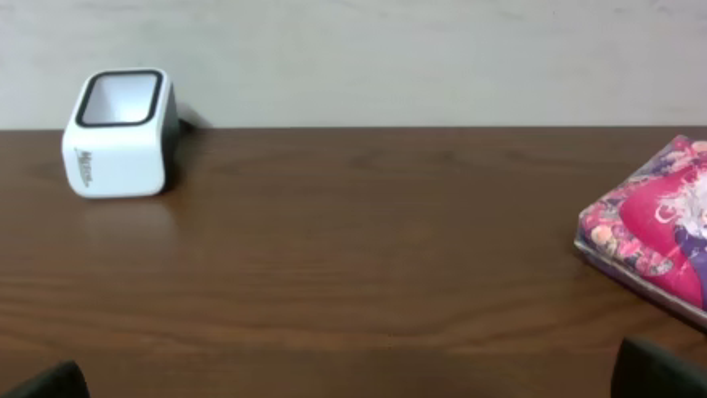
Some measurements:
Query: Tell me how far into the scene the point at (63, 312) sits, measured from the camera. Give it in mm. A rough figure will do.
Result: 344mm
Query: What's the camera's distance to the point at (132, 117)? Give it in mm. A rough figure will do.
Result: 467mm
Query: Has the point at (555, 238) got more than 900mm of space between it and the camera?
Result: no
